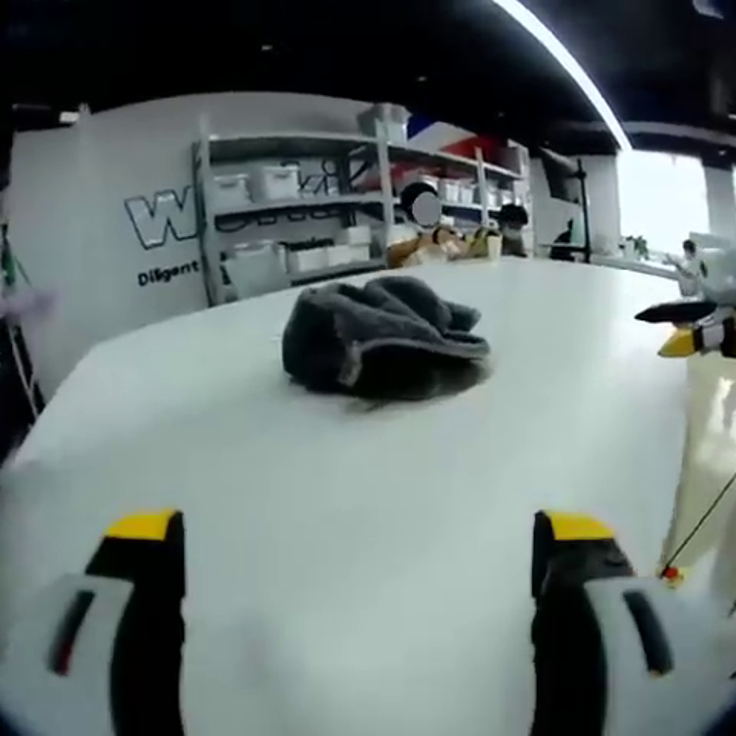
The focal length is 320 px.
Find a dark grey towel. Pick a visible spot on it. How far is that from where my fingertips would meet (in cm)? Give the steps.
Where the fingertips would meet: pixel (366, 492), depth ≈ 12.4 cm
Dark grey towel: pixel (385, 338), depth ≈ 30.1 cm
Forward = object depth - fingertip depth = 30.1 - 12.4 = 17.7 cm
Right of the fingertips ≈ 1.5 cm
Down from the fingertips ≈ -7.9 cm
Distance = √(forward² + right² + down²) = √(17.7² + 1.5² + (-7.9)²) = 19.4 cm
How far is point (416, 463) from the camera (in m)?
0.22
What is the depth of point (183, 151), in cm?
186.4
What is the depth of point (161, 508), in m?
0.19
